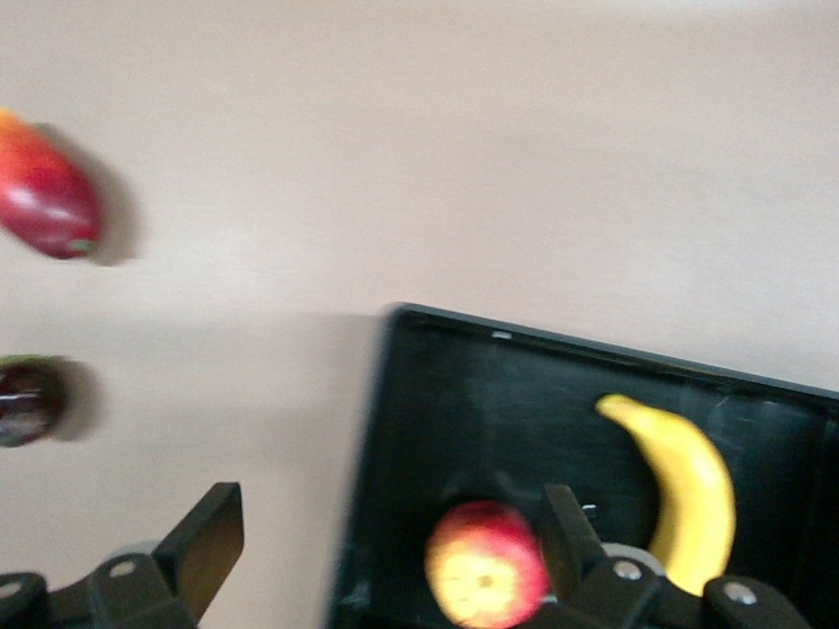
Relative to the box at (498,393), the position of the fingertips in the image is lower.
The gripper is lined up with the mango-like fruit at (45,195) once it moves 23.6cm left and 12.8cm up.
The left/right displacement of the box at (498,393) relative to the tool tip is 6.4cm right.
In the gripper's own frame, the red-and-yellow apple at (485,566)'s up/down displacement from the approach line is 9.6cm down.
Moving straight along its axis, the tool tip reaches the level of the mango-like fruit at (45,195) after 17.5cm.
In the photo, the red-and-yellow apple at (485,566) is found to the right of the gripper.
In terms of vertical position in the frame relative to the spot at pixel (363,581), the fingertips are further up.
